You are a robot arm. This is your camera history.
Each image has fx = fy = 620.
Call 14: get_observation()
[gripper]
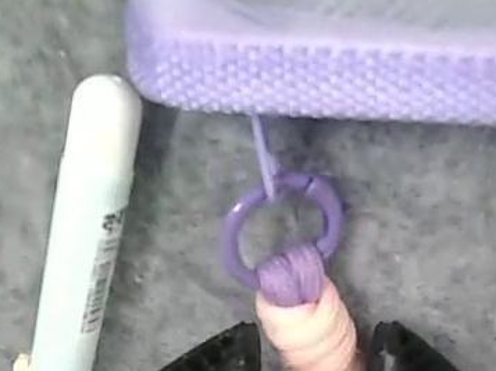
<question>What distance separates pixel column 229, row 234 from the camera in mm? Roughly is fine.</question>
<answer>117 millimeters.</answer>
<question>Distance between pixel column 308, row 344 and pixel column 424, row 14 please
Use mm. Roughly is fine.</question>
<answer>60 millimeters.</answer>
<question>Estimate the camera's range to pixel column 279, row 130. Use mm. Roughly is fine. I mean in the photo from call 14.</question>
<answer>111 millimeters.</answer>
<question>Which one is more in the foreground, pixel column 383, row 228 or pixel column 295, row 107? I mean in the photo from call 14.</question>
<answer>Pixel column 295, row 107.</answer>
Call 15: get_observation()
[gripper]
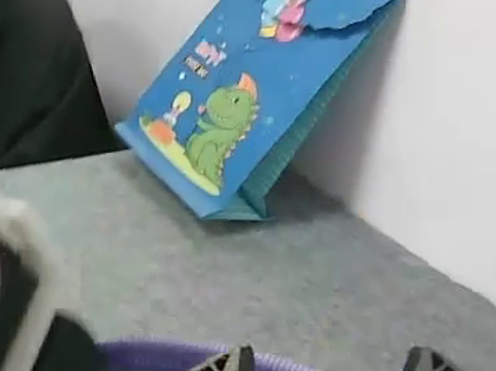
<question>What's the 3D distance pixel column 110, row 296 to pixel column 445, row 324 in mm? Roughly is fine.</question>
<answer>244 millimeters.</answer>
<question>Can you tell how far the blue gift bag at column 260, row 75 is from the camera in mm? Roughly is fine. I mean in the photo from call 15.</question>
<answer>598 millimeters.</answer>
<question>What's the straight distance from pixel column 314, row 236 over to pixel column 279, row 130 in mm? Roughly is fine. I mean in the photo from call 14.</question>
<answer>21 millimeters.</answer>
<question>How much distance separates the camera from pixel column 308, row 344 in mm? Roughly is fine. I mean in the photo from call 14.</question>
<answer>112 millimeters.</answer>
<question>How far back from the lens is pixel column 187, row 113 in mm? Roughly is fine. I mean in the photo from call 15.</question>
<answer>636 millimeters.</answer>
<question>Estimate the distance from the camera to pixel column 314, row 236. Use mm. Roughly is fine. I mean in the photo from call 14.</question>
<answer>117 millimeters.</answer>
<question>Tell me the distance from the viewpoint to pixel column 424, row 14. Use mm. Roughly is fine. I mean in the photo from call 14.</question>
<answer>99 millimeters.</answer>
